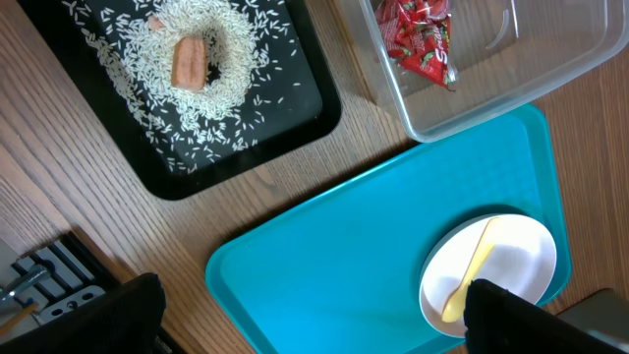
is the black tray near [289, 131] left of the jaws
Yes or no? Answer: yes
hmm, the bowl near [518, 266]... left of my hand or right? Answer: It's right for the bowl near [518, 266].
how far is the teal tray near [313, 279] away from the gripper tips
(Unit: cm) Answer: 30.1 centimeters from the fingertips.
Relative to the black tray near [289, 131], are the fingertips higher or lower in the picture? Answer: In the picture, the fingertips appear lower than the black tray near [289, 131].
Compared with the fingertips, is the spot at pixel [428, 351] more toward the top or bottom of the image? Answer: The spot at pixel [428, 351] is nearer the bottom of the image than the fingertips.
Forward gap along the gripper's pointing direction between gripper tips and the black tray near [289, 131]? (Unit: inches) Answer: I'd say 9.2 inches.
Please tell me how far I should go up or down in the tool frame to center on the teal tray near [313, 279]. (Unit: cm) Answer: The TCP, moving up or down in the gripper's own frame to center on the teal tray near [313, 279], needs to go 20.6 centimeters down.
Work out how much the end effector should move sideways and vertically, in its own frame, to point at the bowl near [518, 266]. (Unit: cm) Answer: To line the gripper up with the bowl near [518, 266] in its own frame, it should move 27.0 centimeters right and 22.0 centimeters down.
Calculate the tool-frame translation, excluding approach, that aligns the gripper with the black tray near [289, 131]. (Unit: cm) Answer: It's 2.6 centimeters left and 2.5 centimeters down in the gripper's frame.
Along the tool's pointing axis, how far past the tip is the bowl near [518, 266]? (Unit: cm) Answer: Approximately 25.7 centimeters.
